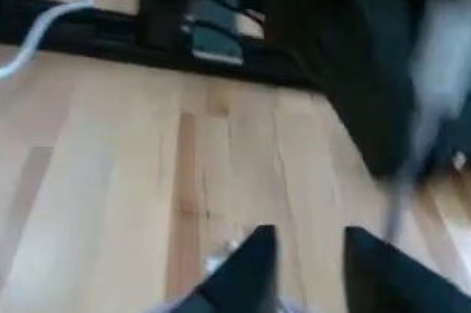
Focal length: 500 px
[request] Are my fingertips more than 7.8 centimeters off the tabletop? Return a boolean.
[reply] True.
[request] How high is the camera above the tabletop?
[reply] The camera is at 27.0 centimeters.
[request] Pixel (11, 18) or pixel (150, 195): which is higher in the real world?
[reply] Pixel (11, 18) is higher.
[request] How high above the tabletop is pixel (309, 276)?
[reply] Its height is 0.0 centimeters.
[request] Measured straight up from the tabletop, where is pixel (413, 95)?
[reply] It's 22.2 centimeters up.
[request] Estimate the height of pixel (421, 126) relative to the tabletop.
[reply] It's 21.9 centimeters up.
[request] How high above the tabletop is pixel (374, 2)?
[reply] Its height is 23.1 centimeters.
